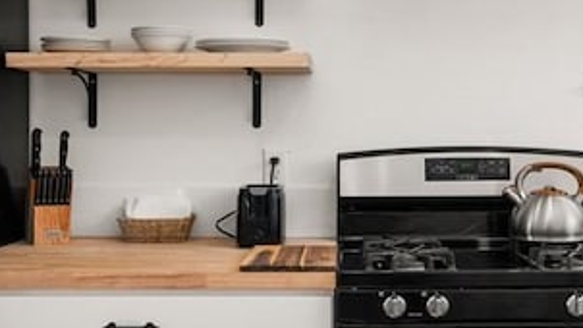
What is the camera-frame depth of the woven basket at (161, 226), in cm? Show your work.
Opposite edges: (119, 229), (193, 227)
Physical size across the line of sight ≈ 22.3 cm
Apparent size = √((193 - 119)² + (229 - 227)²) = 74 px
Focal length ≈ 900 px
Distance from the camera = focal length · physical size / apparent size = 900 · 22.3 / 74 = 271.2 cm
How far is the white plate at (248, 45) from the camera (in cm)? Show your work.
Opposite edges: (194, 45), (289, 45)
Physical size across the line of sight ≈ 27.4 cm
Apparent size = 289 - 194 = 95 px
Distance from the camera = focal length · physical size / apparent size = 900 · 27.4 / 95 = 259.6 cm
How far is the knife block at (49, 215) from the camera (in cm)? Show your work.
Opposite edges: (38, 179), (38, 246)
Physical size across the line of sight ≈ 19.8 cm
Apparent size = 246 - 179 = 67 px
Distance from the camera = focal length · physical size / apparent size = 900 · 19.8 / 67 = 266.0 cm
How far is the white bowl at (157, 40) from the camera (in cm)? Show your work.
Opposite edges: (131, 38), (191, 38)
Physical size across the line of sight ≈ 17.1 cm
Apparent size = 191 - 131 = 60 px
Distance from the camera = focal length · physical size / apparent size = 900 · 17.1 / 60 = 256.5 cm
